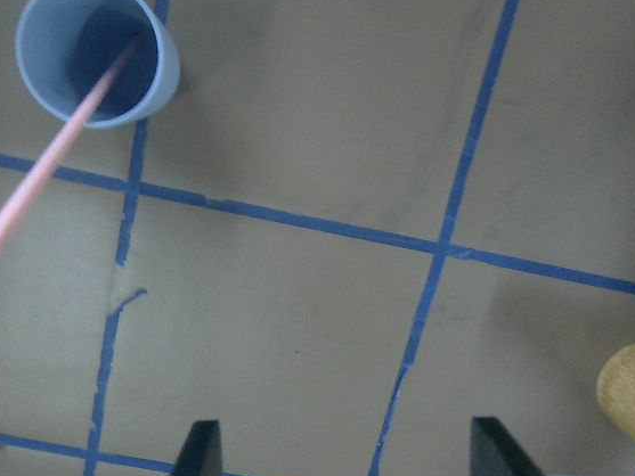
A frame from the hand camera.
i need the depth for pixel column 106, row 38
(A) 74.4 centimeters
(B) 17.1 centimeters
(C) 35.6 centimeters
(C) 35.6 centimeters

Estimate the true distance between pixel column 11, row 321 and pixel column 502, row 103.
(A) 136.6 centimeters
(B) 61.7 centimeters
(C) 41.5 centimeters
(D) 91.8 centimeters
(C) 41.5 centimeters

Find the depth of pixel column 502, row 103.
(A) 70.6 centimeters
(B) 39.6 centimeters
(B) 39.6 centimeters

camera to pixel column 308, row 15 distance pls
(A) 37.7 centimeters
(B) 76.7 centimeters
(A) 37.7 centimeters

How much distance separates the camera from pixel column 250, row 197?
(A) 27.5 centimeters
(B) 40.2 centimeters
(B) 40.2 centimeters

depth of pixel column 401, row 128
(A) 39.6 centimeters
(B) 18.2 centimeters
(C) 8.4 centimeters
(A) 39.6 centimeters

